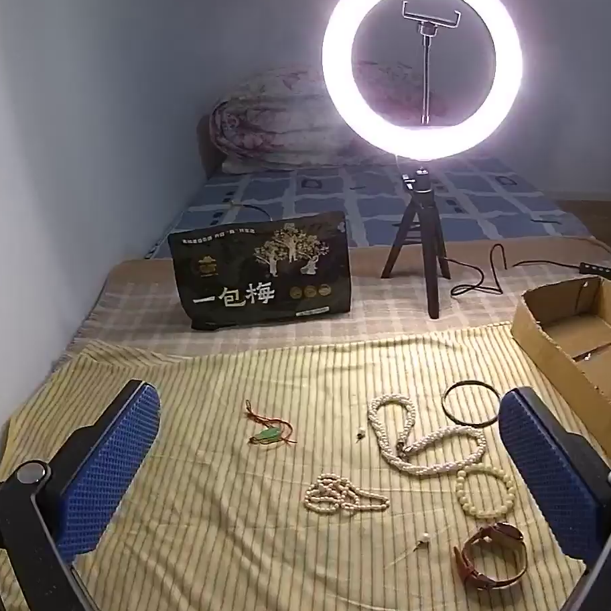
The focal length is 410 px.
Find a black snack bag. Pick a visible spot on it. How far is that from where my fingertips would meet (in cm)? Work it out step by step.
Where the fingertips would meet: pixel (323, 376), depth ≈ 13.1 cm
Black snack bag: pixel (288, 268), depth ≈ 54.9 cm
Ahead = object depth − fingertip depth = 54.9 − 13.1 = 41.8 cm
Right of the fingertips ≈ -4.8 cm
Down from the fingertips ≈ -3.6 cm
Straight-line distance = √(ahead² + right² + down²) = √(41.8² + (-4.8)² + (-3.6)²) = 42.2 cm
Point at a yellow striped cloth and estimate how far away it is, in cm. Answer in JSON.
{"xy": [214, 543], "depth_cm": 29.2}
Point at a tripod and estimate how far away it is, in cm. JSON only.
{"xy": [422, 214], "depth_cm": 55.8}
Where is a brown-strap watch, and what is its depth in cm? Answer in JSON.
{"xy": [500, 534], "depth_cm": 26.6}
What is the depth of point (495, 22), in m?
0.415
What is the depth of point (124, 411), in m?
0.090
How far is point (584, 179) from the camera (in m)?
1.816
